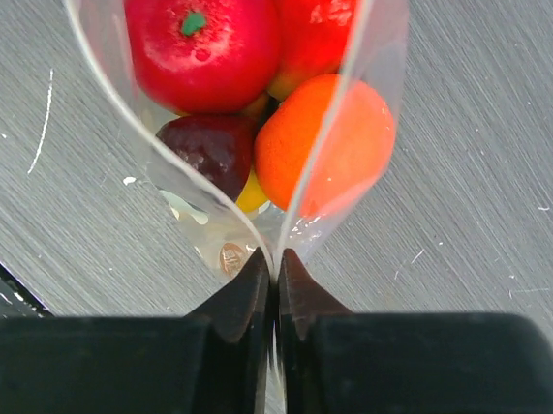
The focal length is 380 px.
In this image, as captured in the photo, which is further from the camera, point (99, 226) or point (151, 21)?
point (99, 226)

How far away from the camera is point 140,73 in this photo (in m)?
0.171

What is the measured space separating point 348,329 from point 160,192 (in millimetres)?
285

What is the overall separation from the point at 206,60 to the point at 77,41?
0.556 ft

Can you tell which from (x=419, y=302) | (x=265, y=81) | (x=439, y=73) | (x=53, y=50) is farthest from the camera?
(x=419, y=302)

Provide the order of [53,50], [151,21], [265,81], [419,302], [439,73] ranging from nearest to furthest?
[151,21] < [265,81] < [53,50] < [439,73] < [419,302]

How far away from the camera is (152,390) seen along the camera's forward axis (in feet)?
0.106

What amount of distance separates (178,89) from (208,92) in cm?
1.3

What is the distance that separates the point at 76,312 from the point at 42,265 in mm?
46

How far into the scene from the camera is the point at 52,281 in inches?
11.70

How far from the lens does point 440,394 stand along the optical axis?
0.030 m

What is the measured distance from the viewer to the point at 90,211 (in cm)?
29.5

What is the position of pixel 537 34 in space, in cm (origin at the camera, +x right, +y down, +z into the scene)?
(23.7, -15.7, 33.9)

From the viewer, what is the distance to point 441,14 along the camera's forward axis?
323mm

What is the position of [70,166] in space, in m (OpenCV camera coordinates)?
(-0.157, -0.031, 0.289)

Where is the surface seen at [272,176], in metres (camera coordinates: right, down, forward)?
(-0.002, -0.015, 0.187)

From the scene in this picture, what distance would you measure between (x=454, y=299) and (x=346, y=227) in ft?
0.435

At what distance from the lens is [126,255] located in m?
0.304

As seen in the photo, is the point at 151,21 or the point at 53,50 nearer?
the point at 151,21

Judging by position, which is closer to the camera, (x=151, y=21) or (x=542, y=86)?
(x=151, y=21)

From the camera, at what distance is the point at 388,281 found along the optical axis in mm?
345

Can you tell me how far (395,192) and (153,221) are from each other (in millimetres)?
208

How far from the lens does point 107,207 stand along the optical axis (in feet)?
0.976
